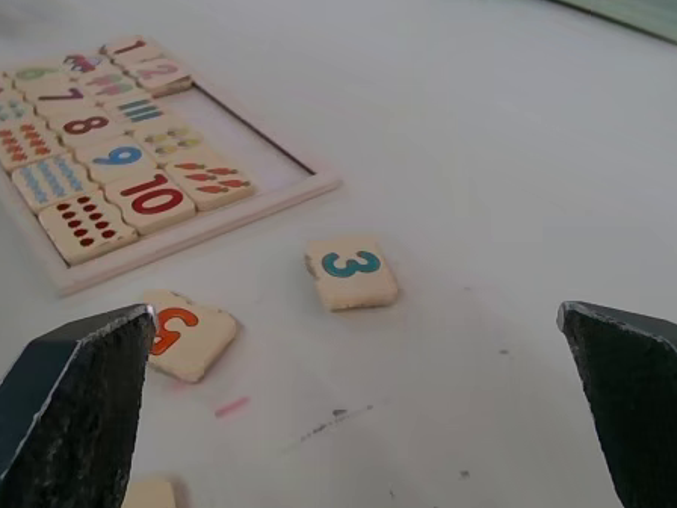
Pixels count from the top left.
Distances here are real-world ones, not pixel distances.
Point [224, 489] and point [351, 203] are 0.136 m apart.
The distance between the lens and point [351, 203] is 0.251 m.
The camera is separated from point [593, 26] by 0.433 m.
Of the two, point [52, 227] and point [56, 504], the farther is point [52, 227].
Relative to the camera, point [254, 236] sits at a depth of 0.231 m.
